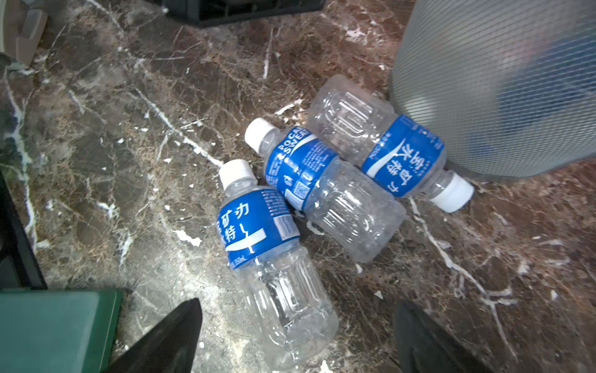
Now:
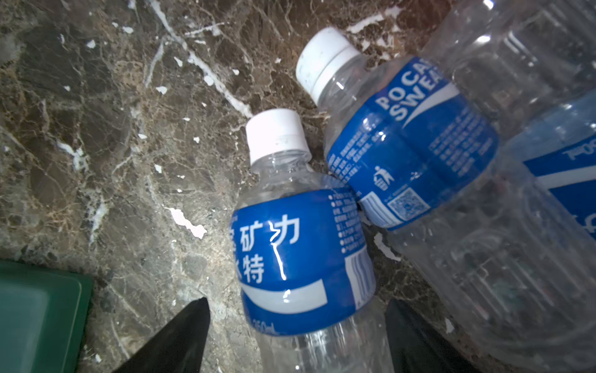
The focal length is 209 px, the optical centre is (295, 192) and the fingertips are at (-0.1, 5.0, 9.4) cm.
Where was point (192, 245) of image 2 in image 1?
[192, 251]
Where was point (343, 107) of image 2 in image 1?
[268, 152]
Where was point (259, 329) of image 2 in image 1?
[238, 262]
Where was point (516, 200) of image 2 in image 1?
[343, 178]
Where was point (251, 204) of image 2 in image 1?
[226, 204]
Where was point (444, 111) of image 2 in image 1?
[306, 147]
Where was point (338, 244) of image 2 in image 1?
[268, 211]
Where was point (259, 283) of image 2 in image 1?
[234, 239]
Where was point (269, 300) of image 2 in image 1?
[239, 245]
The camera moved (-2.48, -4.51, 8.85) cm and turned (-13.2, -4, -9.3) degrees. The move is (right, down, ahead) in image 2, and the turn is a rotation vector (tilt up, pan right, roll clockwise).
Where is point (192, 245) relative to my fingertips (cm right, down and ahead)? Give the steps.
Match in image 1: (192, 251)
Lens distortion: small
Corrected for the turn = (192, 251) rotated by (13.2, 4, 9.3) degrees = (208, 185)
Disparity in y = 185 − 245 = -60 px
Pixels from centre = 185 − 192 = -7 px
Depth = (focal length × move down − pixels from centre × move ahead) / disparity = (209 × (-4.51) − (-7) × 8.85) / (-60) = (-942.59 − (-61.95)) / (-60) = -880.64 / (-60) = 14.7 cm
Right of the camera ≈ -7.2 cm
Down from the camera ≈ 3.4 cm
From the fingertips = (right, down, depth) − fingertips = (-7.2, 3.4, 14.7) − (-0.1, 5.0, 9.4) = (-7.1, -1.6, 5.3) cm
Between the fingers? no
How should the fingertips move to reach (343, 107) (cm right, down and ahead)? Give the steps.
Match in image 1: (268, 152)
Lens distortion: small
Corrected for the turn = (268, 152) rotated by (13.2, 4, 9.3) degrees = (293, 96)
Disparity in x = 293 − 343 = -50 px
Pixels from centre = 293 − 295 = -2 px
Depth = (focal length × move right − pixels from centre × move ahead) / disparity = (209 × (-2.48) − (-2) × 8.85) / (-50) = (-518.32 − (-17.7)) / (-50) = -500.62 / (-50) = 10.0 cm
Right of the camera ≈ 2.3 cm
Down from the camera ≈ -3.8 cm
From the fingertips = (right, down, depth) − fingertips = (2.3, -3.8, 10.0) − (-0.1, 5.0, 9.4) = (2.4, -8.8, 0.6) cm
Between the fingers? no
